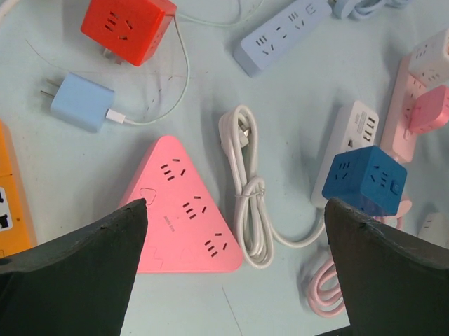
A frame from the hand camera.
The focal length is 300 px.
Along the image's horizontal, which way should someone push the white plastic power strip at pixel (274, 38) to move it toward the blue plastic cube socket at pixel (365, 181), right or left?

right

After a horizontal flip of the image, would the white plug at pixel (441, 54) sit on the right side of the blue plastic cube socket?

no

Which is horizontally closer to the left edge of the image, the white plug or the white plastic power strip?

the white plastic power strip

